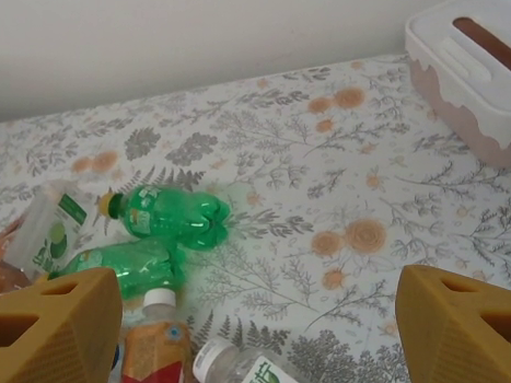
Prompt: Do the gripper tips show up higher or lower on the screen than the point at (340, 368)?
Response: Higher.

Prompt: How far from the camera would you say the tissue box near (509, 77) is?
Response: 0.41 m.

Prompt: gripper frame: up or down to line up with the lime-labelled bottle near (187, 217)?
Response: Down.

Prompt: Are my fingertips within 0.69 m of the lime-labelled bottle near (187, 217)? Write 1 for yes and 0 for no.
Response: 1

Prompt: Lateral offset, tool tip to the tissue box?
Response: 0.24 m right.

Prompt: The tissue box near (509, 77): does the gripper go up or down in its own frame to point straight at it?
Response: Down.

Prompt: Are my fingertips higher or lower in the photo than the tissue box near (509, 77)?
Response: Lower.

